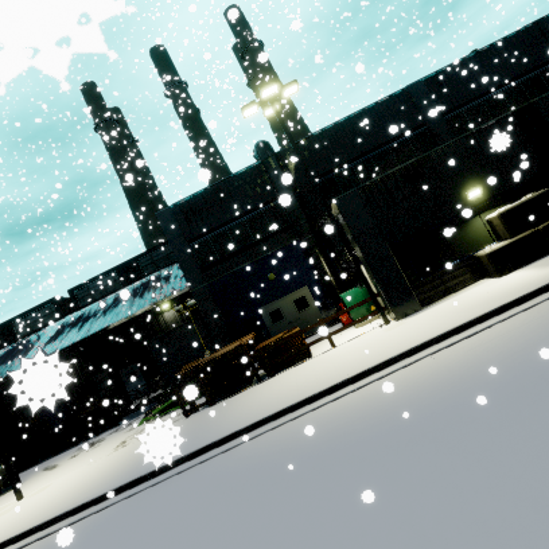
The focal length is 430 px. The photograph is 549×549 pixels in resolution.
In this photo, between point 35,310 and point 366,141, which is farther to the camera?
point 35,310

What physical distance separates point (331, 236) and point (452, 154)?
7.57 metres

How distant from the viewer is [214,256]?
24644 millimetres

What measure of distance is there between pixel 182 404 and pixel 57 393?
645 inches

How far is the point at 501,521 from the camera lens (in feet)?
15.7

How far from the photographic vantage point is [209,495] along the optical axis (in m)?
9.02

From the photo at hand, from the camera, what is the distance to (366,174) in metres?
24.5

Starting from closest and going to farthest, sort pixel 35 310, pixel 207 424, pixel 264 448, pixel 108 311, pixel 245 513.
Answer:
pixel 245 513 < pixel 264 448 < pixel 207 424 < pixel 108 311 < pixel 35 310

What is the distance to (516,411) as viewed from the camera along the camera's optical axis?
679cm

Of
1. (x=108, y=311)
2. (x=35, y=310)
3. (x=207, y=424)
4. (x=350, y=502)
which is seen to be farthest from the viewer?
(x=35, y=310)

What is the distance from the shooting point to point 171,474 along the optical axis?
1141 centimetres

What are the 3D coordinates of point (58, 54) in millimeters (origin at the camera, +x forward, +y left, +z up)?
(361, 196, 200)

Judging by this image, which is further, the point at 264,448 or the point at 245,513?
the point at 264,448

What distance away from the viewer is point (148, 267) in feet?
115

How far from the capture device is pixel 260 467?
923cm

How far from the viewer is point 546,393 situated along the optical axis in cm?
687

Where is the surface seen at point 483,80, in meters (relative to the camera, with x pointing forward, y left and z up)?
(11.88, -5.67, 5.37)

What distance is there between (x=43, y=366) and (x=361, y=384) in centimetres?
1068

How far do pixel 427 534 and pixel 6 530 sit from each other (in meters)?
13.3

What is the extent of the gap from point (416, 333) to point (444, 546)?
8.66 metres

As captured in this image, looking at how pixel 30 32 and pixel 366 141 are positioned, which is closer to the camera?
pixel 30 32

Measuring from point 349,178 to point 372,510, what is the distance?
67.9ft

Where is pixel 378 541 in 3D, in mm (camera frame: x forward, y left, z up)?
(5321, -1166, -3042)
